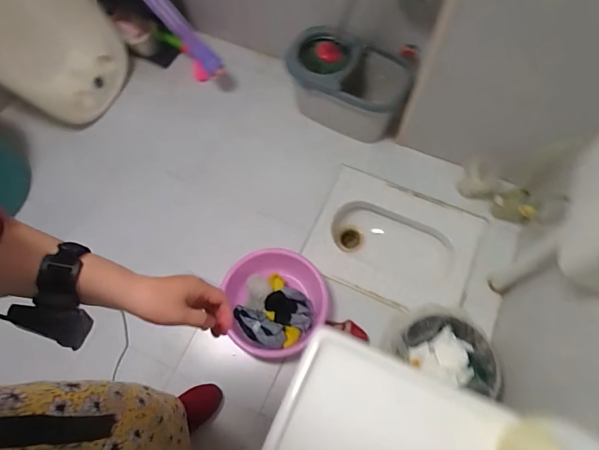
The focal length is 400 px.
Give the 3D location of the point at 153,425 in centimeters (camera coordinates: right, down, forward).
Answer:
(-28.2, 38.8, 76.6)

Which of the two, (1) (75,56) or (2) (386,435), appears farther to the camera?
(1) (75,56)

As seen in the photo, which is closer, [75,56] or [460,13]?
[460,13]

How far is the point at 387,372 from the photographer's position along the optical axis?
44.4 centimetres

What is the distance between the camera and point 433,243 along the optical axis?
146.3 centimetres

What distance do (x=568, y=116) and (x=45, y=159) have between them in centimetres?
213.1

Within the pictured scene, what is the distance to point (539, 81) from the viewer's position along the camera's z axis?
59.06 inches

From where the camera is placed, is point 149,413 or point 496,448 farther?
point 149,413

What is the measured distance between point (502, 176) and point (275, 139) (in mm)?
897

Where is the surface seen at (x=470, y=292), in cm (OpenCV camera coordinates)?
(59.4, 23.4, 137.1)

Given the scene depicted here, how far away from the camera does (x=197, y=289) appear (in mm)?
452

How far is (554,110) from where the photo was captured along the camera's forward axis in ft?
5.245

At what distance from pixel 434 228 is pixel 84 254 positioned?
1274 millimetres

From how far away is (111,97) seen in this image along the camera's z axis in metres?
1.591

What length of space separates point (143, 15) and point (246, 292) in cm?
113.9

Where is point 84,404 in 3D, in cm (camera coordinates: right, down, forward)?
(-33.1, 27.6, 61.0)

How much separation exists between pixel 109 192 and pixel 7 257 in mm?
1433

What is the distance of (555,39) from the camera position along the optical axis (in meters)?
1.329

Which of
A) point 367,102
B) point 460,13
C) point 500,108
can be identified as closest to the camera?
point 460,13

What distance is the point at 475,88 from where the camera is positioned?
5.021 ft

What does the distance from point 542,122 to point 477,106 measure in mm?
291

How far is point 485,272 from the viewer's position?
137.3 cm

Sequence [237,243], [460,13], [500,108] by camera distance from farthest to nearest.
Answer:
1. [237,243]
2. [500,108]
3. [460,13]
